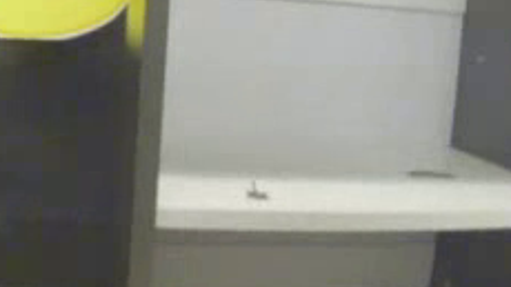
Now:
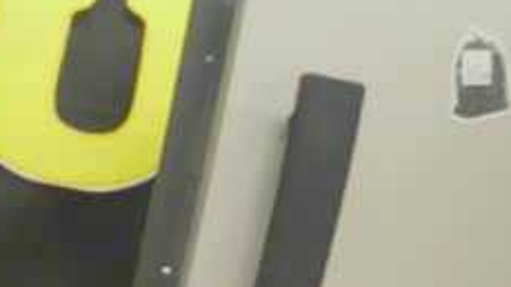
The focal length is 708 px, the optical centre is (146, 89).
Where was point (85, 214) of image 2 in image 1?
[56, 71]
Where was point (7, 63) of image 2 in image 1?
out of view
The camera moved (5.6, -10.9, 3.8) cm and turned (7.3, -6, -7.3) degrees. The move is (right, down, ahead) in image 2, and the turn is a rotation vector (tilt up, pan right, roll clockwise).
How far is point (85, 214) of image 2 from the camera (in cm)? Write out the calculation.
Match in image 1: (56, 71)
Lens distortion: too large to triangulate
Depth by eye ≈ 96.2 cm
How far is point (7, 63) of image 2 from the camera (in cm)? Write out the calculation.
Match in image 1: out of view, so can't triangulate
Depth by eye ≈ 97.4 cm
